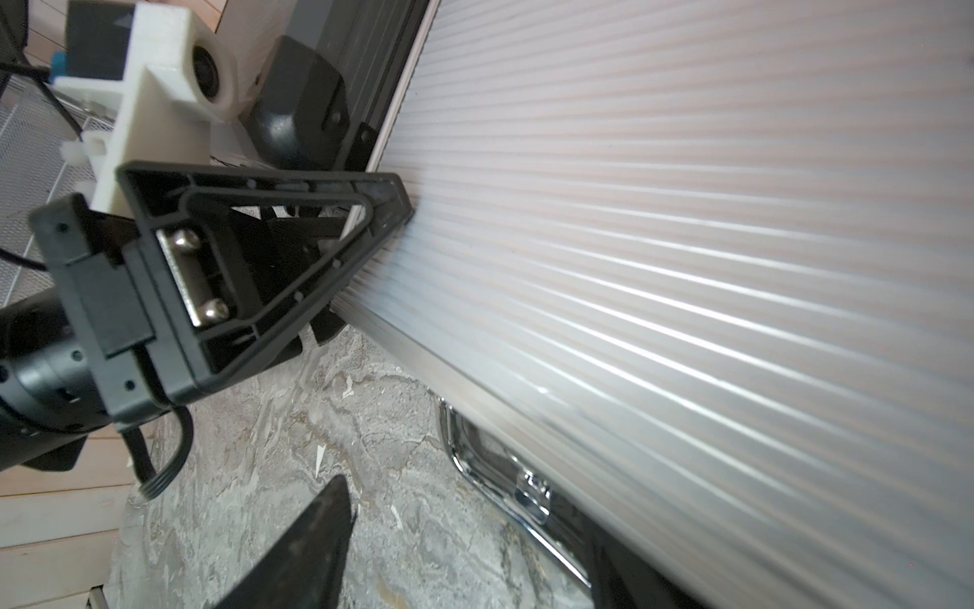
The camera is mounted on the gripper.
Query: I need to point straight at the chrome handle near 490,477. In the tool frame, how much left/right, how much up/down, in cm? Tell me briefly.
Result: You'd move 0.9 centimetres to the right and 4.1 centimetres down.
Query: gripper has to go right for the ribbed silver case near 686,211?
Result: yes
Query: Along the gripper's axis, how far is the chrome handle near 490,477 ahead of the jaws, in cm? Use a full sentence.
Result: For the fingertips to be even with the chrome handle near 490,477, the arm must advance 3.7 centimetres.
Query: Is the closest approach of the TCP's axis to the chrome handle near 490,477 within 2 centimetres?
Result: no
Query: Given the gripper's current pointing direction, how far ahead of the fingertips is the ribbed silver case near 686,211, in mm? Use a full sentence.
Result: Depth-wise, along the approach, the ribbed silver case near 686,211 lies in front of the fingers by 9 millimetres.
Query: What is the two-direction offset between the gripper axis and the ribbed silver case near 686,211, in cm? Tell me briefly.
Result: Move 4.4 centimetres to the right and 7.2 centimetres up.
